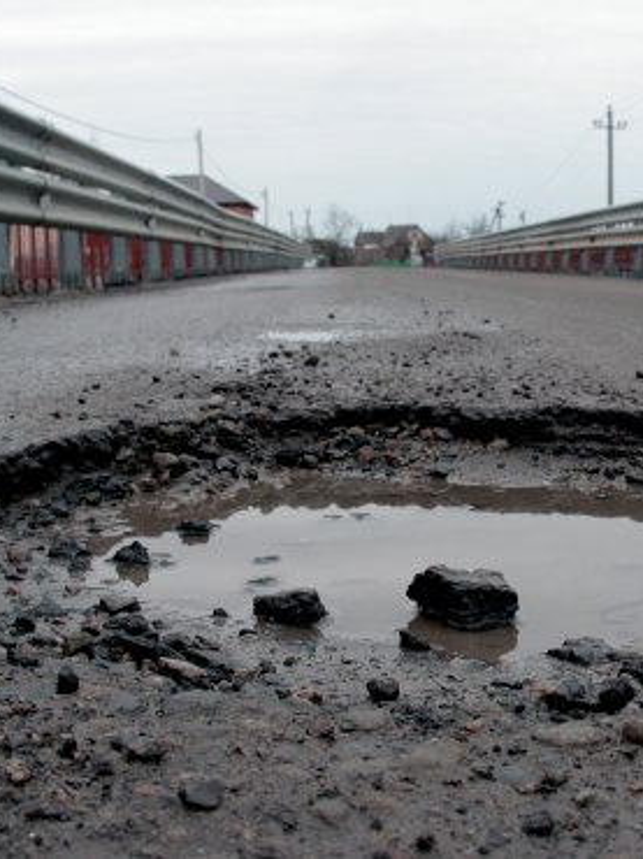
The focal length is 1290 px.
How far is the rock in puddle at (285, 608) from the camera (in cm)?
253.3
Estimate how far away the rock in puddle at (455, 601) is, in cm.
254.6
